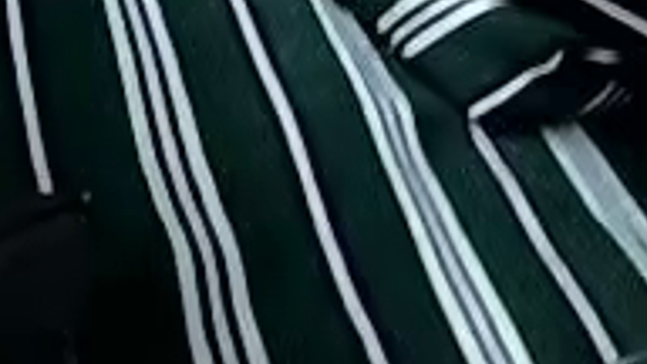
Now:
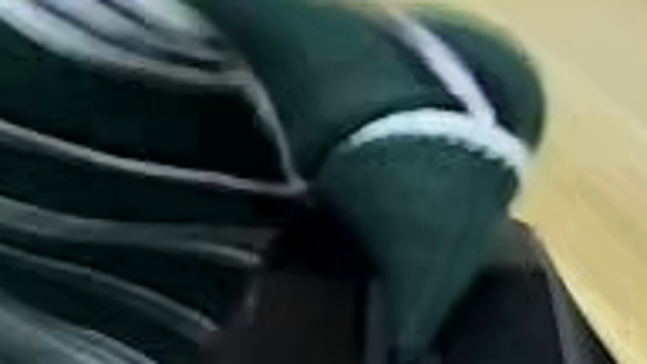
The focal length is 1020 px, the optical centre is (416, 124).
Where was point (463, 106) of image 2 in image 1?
moved
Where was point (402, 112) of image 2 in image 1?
moved
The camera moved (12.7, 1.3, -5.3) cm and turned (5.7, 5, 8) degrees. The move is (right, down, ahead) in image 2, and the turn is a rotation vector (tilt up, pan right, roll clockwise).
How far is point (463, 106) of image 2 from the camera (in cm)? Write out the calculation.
In image 1: it moved, so can't triangulate
Depth ≈ 7.7 cm
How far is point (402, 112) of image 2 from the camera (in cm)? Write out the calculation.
In image 1: it moved, so can't triangulate
Depth ≈ 7.6 cm
